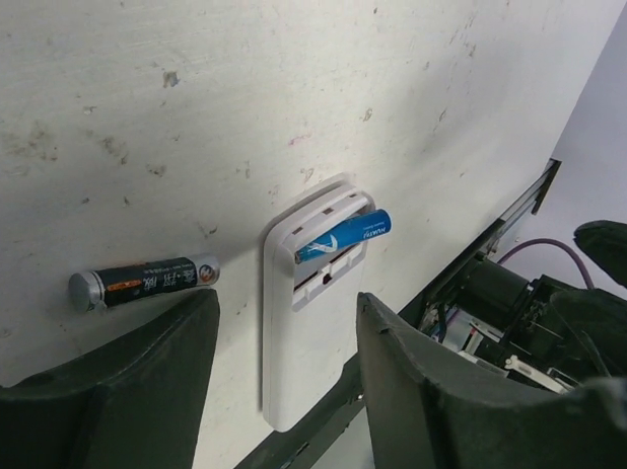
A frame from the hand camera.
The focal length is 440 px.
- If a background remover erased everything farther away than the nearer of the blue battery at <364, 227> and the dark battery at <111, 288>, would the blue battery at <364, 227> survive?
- no
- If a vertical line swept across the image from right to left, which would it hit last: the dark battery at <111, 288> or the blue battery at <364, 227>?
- the dark battery
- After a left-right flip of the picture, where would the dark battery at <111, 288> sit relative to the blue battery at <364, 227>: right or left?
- right
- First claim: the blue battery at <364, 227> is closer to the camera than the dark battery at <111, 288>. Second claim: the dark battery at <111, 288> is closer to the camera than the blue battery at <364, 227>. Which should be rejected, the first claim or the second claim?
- the first claim
